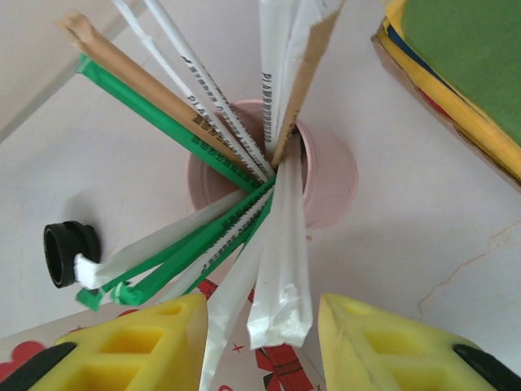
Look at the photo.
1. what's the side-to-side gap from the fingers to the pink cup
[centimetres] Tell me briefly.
Something like 4.6cm right.
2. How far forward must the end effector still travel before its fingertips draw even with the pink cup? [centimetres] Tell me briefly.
13.2cm in the pointing direction.
